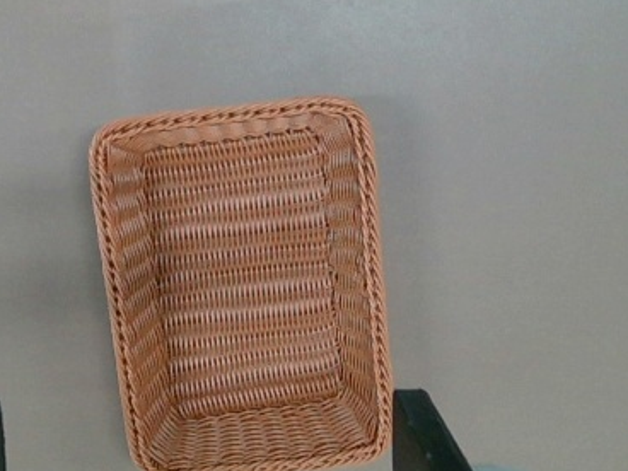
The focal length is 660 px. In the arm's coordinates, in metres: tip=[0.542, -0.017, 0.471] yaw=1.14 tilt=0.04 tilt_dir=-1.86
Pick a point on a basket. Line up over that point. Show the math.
Basket: pixel (127, 297)
Where the gripper would land: (244, 166)
Offset right in the picture ≈ -0.107 m
Offset up in the picture ≈ -0.113 m
Picture right, in the arm's axes = (cos(yaw), sin(yaw)) = (cos(1.14), sin(1.14)) = (0.418, 0.909)
Picture up, in the arm's axes = (-sin(yaw), cos(yaw)) = (-0.909, 0.418)
Move = offset right × picture right + offset up × picture up = -0.107 × (0.418, 0.909) + (-0.113) × (-0.909, 0.418) = (0.058, -0.144) m
New position = tip + move = (0.542, -0.017) + (0.058, -0.144) = (0.600, -0.161) m
Distance to move = √(0.058² + (-0.144)²) = 0.155 m
Lined up before moving (within 0.02 m)? 0.155 ≥ 0.02, so no
